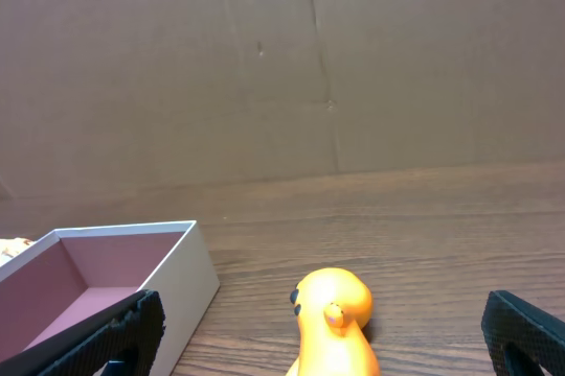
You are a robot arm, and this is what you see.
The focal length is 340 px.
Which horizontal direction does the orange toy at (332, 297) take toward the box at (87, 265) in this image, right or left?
Left.
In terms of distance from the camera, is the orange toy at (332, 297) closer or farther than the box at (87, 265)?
Closer.
